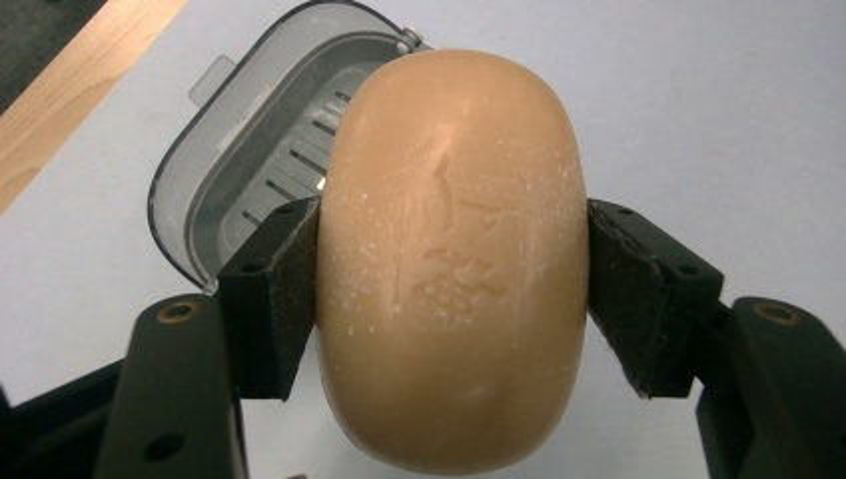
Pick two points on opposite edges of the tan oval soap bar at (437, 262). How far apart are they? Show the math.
Actual span ≈ 5.4 cm
Endpoints: (318, 262), (587, 262)
Span in the image = 587 - 318 = 269 px
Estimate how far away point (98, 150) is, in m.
0.220
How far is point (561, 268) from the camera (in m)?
0.082
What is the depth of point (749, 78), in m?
0.209
